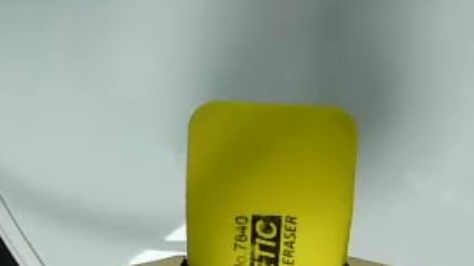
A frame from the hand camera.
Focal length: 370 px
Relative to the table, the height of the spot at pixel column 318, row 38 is 0.0 in.
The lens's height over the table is 7.0 in.
